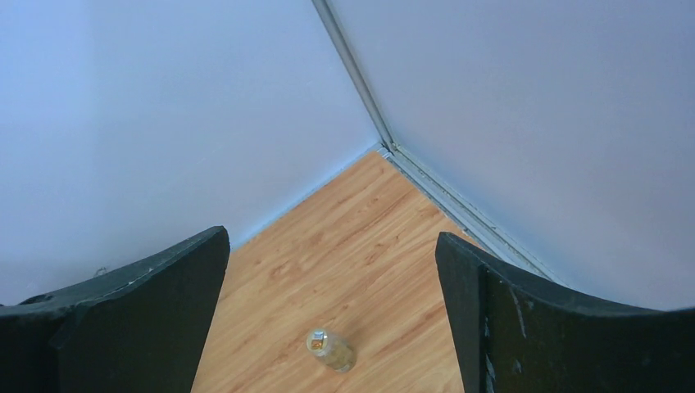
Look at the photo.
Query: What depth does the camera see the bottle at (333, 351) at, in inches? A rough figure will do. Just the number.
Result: 21
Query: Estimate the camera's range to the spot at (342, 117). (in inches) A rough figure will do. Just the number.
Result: 34
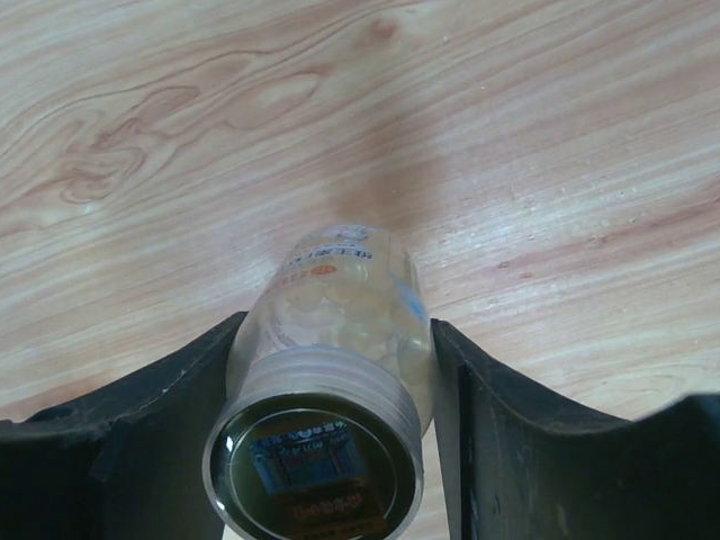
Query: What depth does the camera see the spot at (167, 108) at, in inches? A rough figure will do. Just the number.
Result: 8
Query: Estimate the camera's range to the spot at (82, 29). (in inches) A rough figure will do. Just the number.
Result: 8
